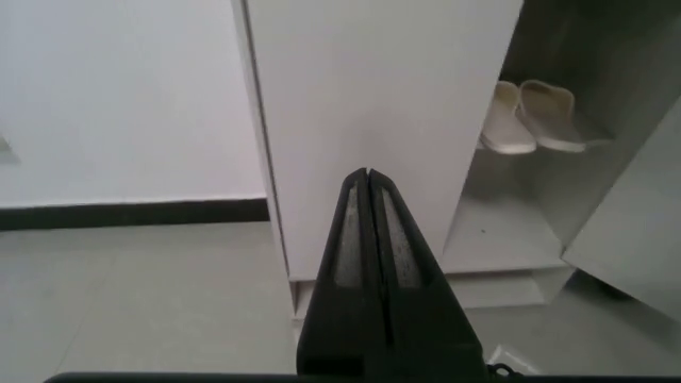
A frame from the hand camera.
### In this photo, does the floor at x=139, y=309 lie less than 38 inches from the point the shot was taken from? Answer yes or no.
Yes.

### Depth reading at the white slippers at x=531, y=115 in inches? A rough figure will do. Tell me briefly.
Its depth is about 22 inches.

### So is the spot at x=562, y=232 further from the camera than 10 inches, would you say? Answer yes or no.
Yes.

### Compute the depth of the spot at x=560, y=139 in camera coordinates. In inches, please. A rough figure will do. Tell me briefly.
Maybe 20 inches.

